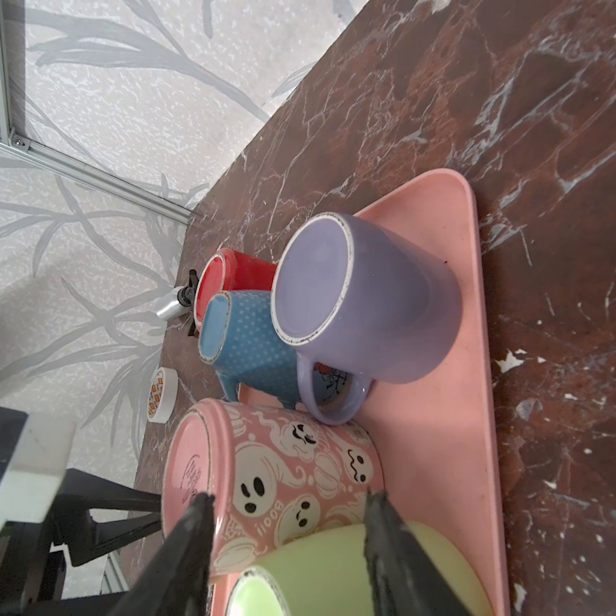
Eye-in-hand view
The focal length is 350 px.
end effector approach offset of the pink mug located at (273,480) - 0.06 m
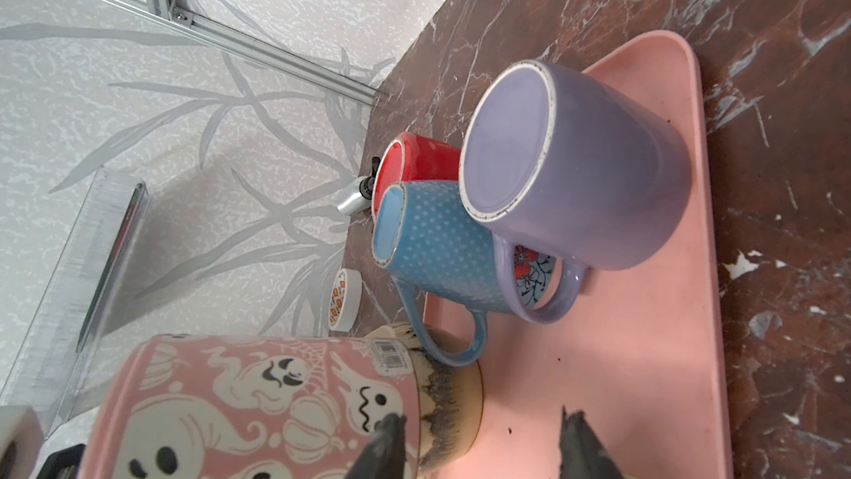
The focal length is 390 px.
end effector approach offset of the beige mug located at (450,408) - 0.12 m
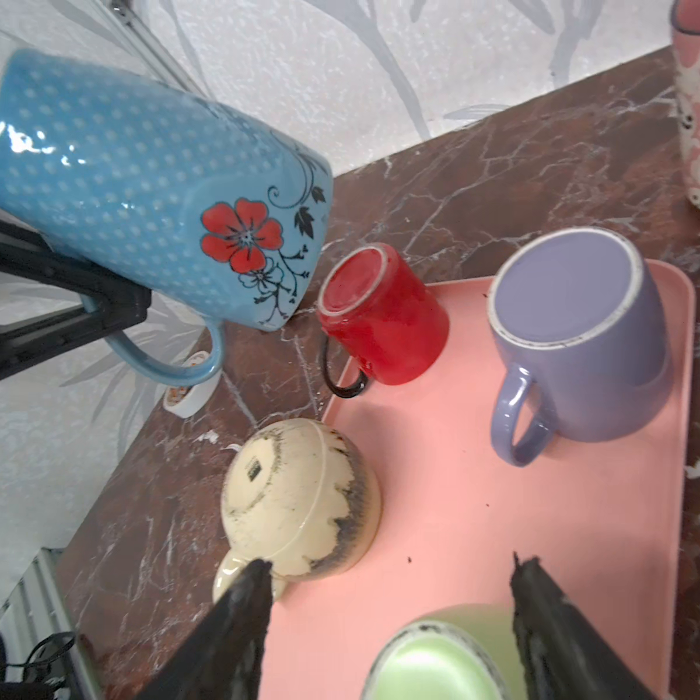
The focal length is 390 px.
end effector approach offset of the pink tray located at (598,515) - 0.09 m
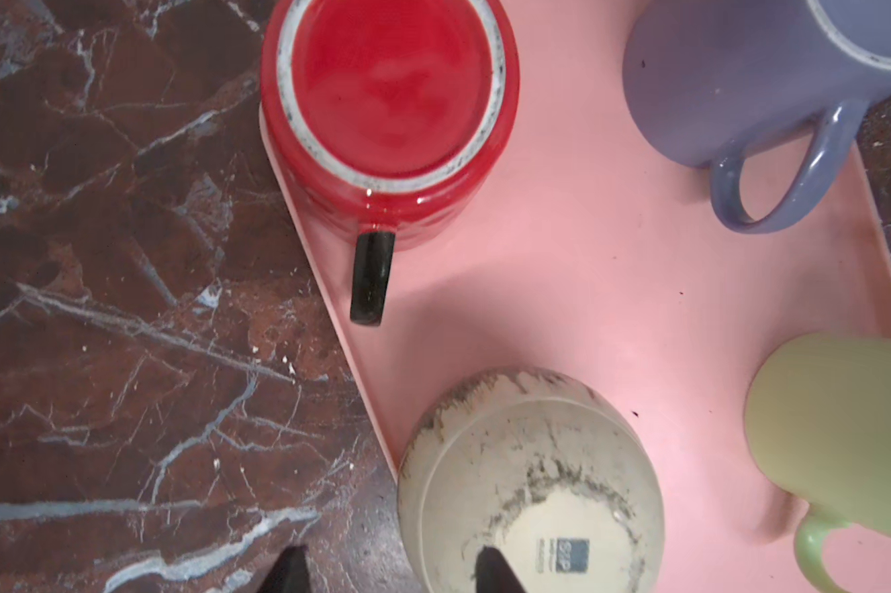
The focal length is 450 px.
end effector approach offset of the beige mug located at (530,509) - 0.04 m
